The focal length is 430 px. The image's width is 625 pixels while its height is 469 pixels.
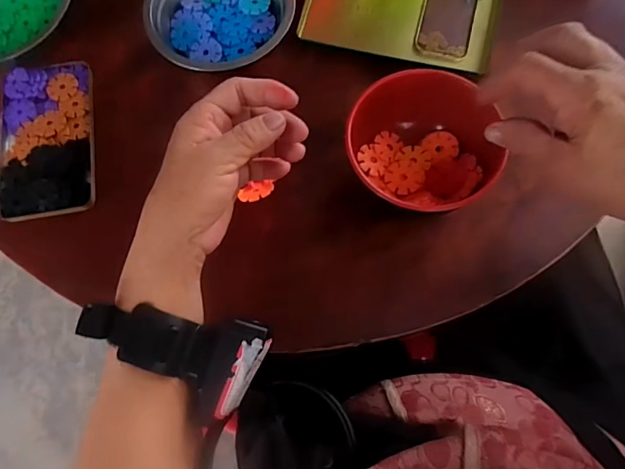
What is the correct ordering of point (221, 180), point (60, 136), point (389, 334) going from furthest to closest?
point (60, 136) > point (389, 334) > point (221, 180)

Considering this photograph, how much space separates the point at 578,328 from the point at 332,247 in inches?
9.51

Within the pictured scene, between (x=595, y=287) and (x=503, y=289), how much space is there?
4.26 inches

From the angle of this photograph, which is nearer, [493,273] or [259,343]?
[259,343]

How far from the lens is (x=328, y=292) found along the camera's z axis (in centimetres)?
38.4

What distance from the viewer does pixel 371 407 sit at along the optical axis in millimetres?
366

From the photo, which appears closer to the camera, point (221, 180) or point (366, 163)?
point (221, 180)

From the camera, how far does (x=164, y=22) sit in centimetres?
43.5

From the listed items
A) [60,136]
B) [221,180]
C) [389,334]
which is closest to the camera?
[221,180]

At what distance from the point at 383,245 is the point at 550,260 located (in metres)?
0.143

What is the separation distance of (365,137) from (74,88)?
29.9 centimetres

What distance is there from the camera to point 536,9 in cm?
48.1

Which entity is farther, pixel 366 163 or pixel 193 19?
pixel 193 19

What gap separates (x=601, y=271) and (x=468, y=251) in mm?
139

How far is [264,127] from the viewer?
27.1cm

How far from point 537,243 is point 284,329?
23.7 centimetres

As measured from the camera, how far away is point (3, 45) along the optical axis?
429 millimetres

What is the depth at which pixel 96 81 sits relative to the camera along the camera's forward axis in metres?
0.433

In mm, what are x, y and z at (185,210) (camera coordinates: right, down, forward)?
(-77, -14, 252)

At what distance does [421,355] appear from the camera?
0.509 meters

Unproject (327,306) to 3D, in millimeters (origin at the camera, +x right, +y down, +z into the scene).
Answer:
(12, 65, 380)

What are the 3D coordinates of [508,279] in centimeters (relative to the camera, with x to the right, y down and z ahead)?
(16.6, 4.0, 38.5)

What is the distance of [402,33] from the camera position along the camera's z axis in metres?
0.462
